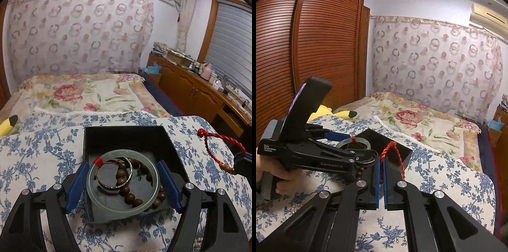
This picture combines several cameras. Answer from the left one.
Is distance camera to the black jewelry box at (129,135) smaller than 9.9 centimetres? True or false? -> False
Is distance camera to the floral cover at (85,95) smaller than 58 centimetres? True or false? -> False
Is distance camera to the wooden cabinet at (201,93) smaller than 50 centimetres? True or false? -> False
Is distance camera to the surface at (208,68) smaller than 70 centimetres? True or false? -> False
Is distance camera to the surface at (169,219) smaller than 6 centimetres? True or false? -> False
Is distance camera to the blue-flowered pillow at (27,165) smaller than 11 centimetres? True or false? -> False
